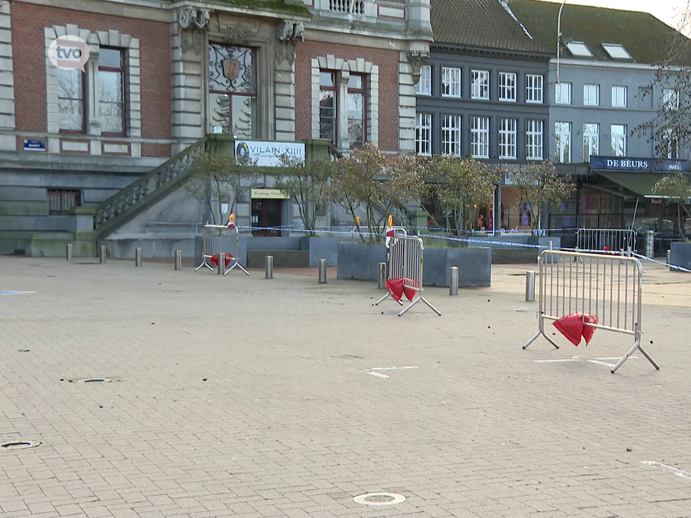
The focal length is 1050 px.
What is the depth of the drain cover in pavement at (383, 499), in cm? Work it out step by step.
Edges: (353, 498), (406, 498)
True size ≈ 30.4 cm
Apparent size = 406 - 353 = 53 px
Depth = focal length × true size / apparent size = 1050 × 30.4 / 53 = 602.3 cm
